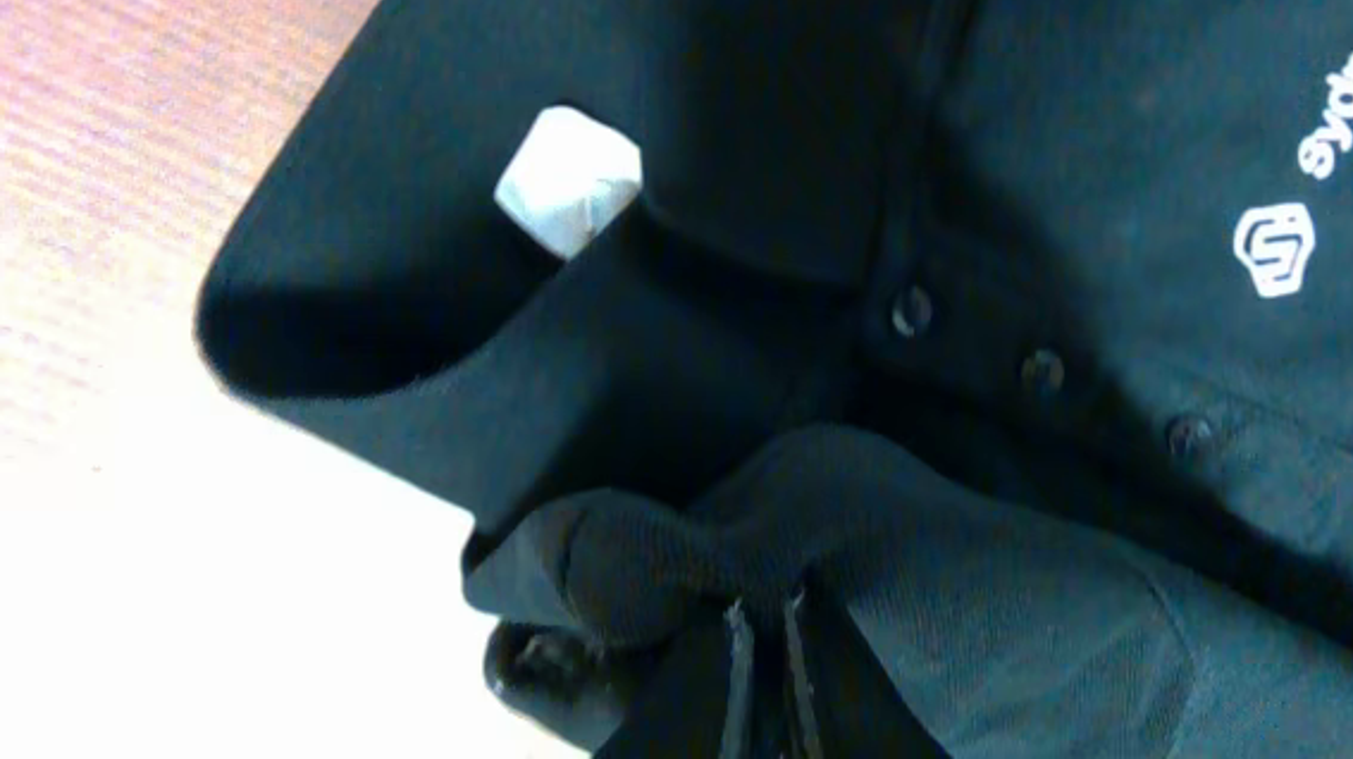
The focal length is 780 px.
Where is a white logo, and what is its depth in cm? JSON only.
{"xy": [1275, 230], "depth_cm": 19.2}
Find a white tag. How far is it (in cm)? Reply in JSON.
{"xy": [569, 184], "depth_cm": 17.4}
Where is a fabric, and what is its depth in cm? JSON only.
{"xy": [989, 103], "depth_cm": 17.9}
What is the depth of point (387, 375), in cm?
16.8
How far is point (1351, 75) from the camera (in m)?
0.19
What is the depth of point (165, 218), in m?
0.17
